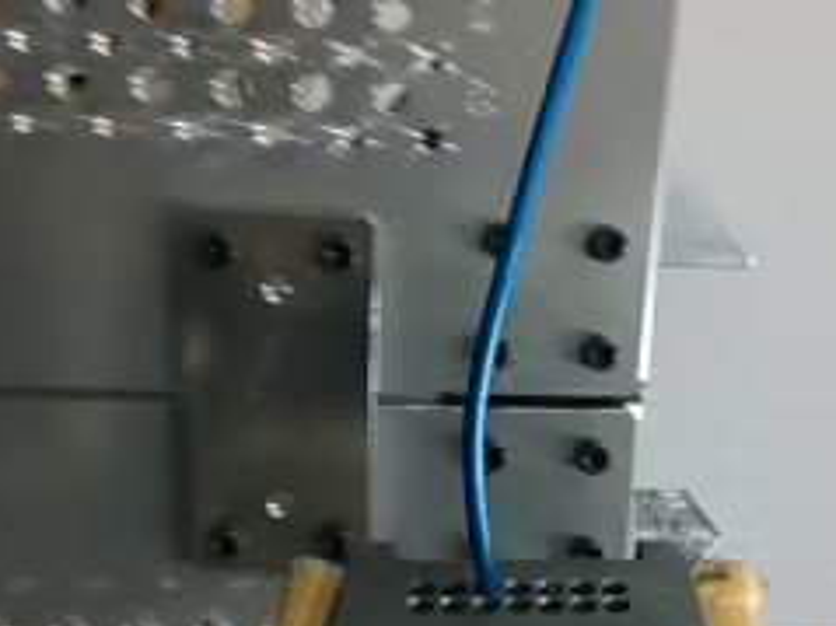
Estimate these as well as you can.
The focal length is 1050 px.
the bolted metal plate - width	5.2 cm
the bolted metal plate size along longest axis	9.7 cm
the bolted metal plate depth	28.4 cm
